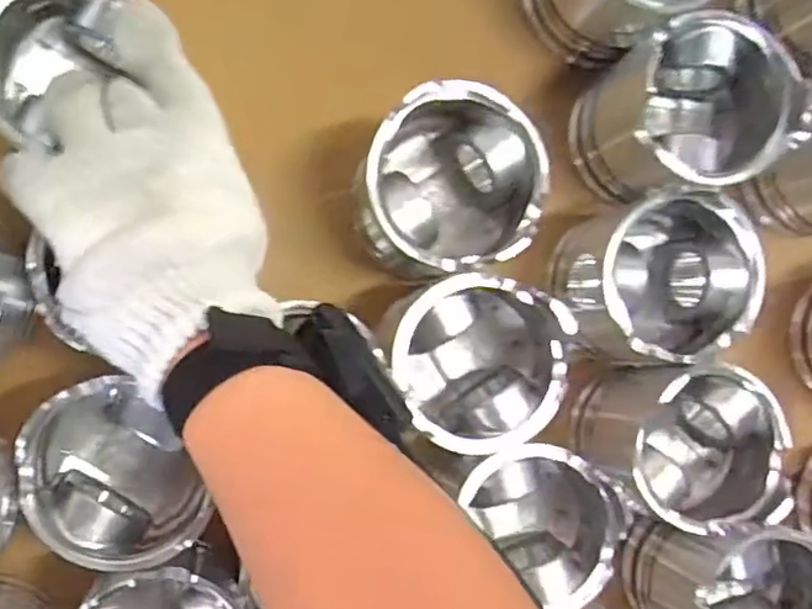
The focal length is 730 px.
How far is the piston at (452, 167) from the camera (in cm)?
39.3
